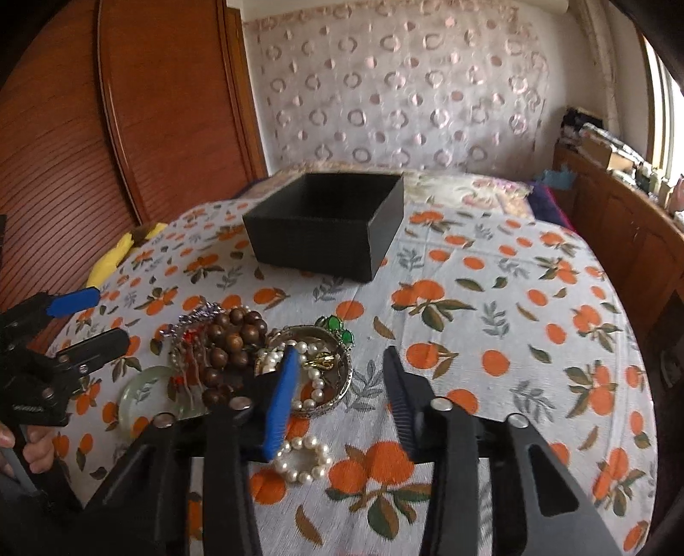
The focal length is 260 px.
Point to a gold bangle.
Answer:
(329,372)

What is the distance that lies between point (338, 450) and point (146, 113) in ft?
3.72

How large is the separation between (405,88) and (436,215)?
184.2cm

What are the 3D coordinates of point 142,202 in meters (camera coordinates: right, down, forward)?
(-0.719, -0.314, 0.715)

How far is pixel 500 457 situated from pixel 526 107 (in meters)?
2.21

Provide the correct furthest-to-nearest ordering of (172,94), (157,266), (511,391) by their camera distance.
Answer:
(172,94) > (157,266) > (511,391)

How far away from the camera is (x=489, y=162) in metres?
1.62

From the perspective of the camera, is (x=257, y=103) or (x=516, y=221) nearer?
(x=516, y=221)

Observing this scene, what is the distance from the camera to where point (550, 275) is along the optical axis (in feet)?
0.66

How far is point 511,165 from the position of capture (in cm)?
155.6

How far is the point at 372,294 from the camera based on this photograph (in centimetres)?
21.4

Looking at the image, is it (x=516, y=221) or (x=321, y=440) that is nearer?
(x=321, y=440)

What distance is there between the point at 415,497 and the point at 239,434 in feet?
0.32

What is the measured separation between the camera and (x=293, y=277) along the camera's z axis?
24.4cm

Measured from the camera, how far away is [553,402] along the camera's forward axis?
11.6 cm

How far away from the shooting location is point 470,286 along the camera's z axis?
0.678 ft

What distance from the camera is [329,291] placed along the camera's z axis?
0.22 meters

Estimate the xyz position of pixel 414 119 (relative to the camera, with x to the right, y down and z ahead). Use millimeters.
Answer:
(557, -1273, 1628)
